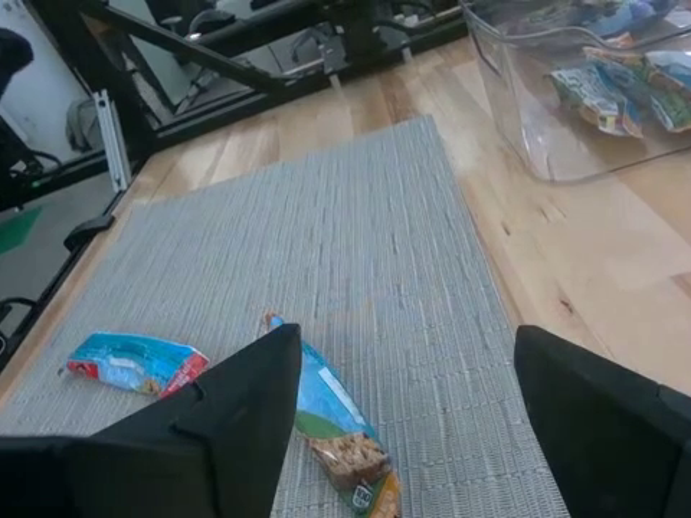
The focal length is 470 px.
[request] From the camera's point of view, which is nearer: pixel (x=484, y=320) or pixel (x=287, y=295)?
[reply] pixel (x=484, y=320)
[request] From the camera's point of view, which is nearer: pixel (x=586, y=295) or pixel (x=220, y=377)?
[reply] pixel (x=220, y=377)
[request] From the camera's point of view, which is nearer: pixel (x=318, y=442) or pixel (x=408, y=217)?
[reply] pixel (x=318, y=442)
[request] Length of the straight line joining pixel (x=408, y=217) and pixel (x=606, y=199) (mm)? No need to be exact. Number only.
[reply] 138
[request] If I'm looking through this camera, how far away is pixel (x=606, y=199) (mm)? No need to be exact. Number only.
[reply] 300
[request] If I drew a straight line from pixel (x=484, y=320) to pixel (x=287, y=295), how long would it be (mm)? No need to be exact. Number only.
[reply] 144
